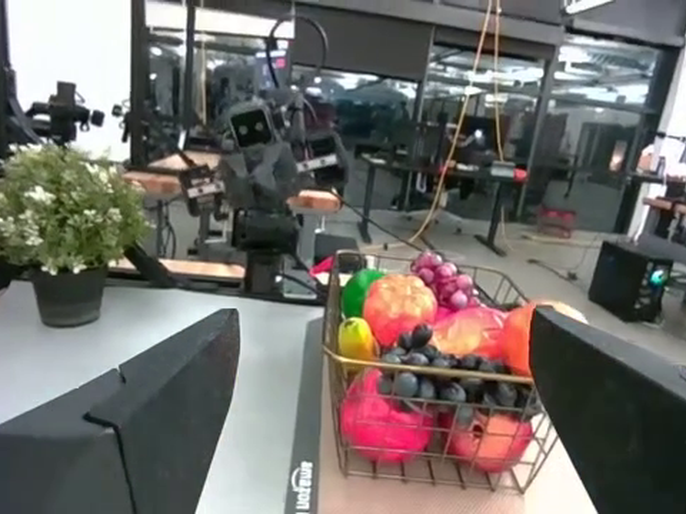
Q: the depth at the basket located at (432, 373) (cm)? No need to be exact.
A: 33 centimeters
Q: Depth comparison between pixel (543, 479) and pixel (672, 176): which is farther?
A: Pixel (672, 176)
Q: Pixel (195, 183) is how far from the basket located at (432, 373) (cm)? No need to be exact.
A: 35 centimeters
Q: Would pixel (195, 183) be more than 70 centimeters from the camera in this shot? (Y/N)
A: N
Q: Find the distance between pixel (373, 62) and the camera. [cm] No need to be exact.
A: 448 centimeters
Q: What depth does the camera see pixel (600, 100) at (cm)? No need to be exact.
A: 491 centimeters
Q: Determine the distance from pixel (492, 470) to pixel (536, 97). [cm] No need to be exact.
A: 510 centimeters
Q: Between pixel (492, 470) and pixel (536, 97), which is nearer the lens?
A: Pixel (492, 470)
